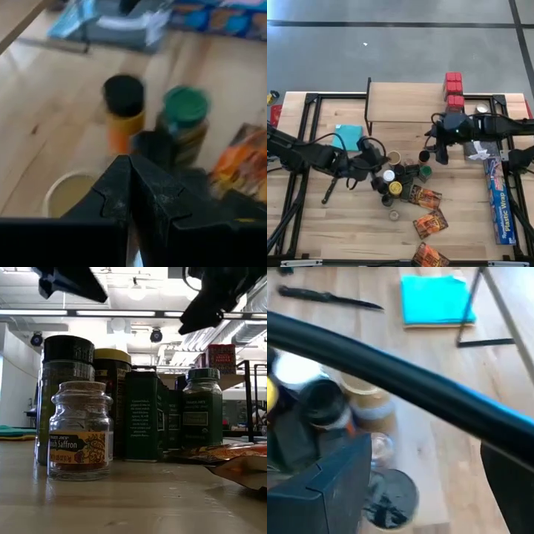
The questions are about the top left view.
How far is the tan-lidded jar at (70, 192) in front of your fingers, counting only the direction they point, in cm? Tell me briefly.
8.5cm.
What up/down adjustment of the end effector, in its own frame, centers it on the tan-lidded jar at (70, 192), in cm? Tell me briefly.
That's 7.3cm down, gripper frame.
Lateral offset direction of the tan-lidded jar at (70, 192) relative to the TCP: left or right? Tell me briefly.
Confirmed: left.
